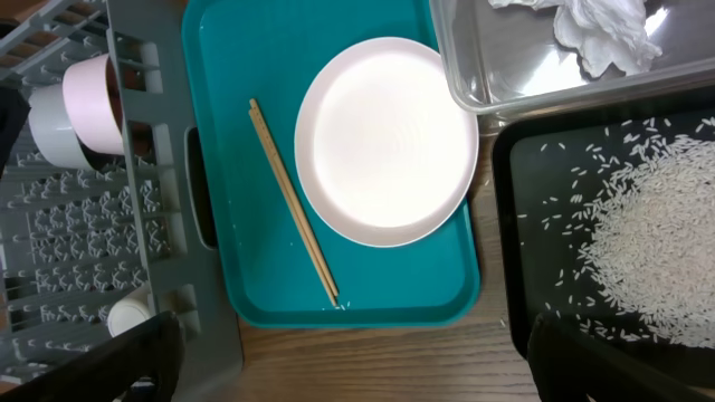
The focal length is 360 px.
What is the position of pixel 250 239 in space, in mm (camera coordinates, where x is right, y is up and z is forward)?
(-126, -49, 439)

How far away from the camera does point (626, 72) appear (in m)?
0.25

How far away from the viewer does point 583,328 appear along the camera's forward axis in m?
0.28

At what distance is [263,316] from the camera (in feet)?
1.43

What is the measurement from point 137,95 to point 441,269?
14.49 inches

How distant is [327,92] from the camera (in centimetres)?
36.6

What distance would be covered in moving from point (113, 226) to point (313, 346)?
36.1 cm

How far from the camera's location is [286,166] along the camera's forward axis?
0.41 metres

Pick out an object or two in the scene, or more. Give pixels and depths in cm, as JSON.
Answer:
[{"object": "white tissue", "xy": [592, 28], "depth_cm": 23.5}]

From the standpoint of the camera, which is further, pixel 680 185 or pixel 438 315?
pixel 438 315

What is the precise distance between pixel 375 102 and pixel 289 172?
12.5 centimetres

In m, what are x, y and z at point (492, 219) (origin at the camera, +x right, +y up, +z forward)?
(0.118, -0.017, 0.310)

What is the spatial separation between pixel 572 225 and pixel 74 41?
63.9cm

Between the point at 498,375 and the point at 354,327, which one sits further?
the point at 354,327

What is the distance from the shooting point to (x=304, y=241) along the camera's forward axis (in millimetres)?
398

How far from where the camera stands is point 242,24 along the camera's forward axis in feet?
1.38

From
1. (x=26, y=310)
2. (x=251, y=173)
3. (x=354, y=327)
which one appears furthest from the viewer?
(x=26, y=310)

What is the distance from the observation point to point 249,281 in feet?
1.46
